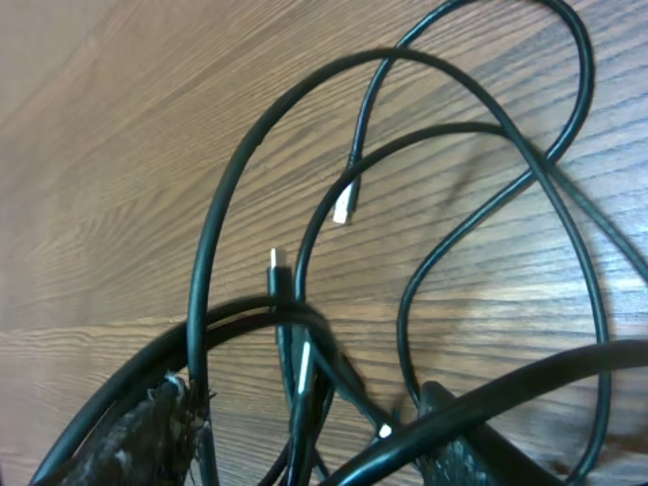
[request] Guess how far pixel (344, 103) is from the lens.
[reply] Maybe 27.9 cm.
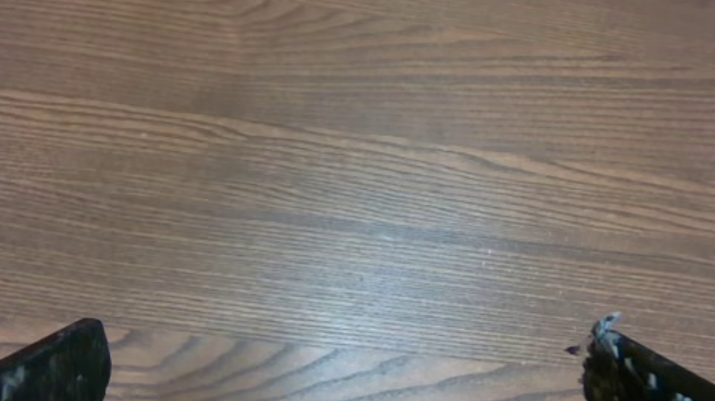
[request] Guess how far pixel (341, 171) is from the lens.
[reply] Maybe 37.3 cm.
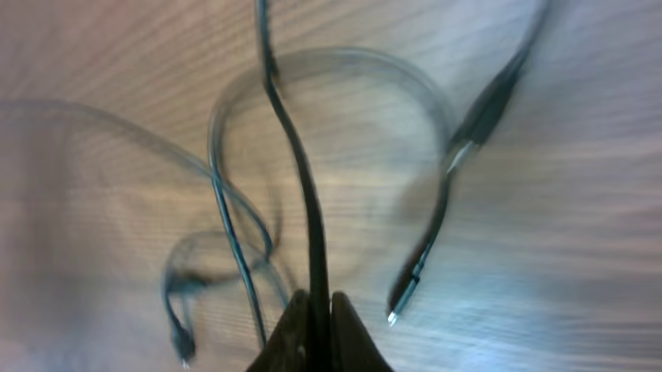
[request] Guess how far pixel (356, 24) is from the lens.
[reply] Maybe 15.2 cm.
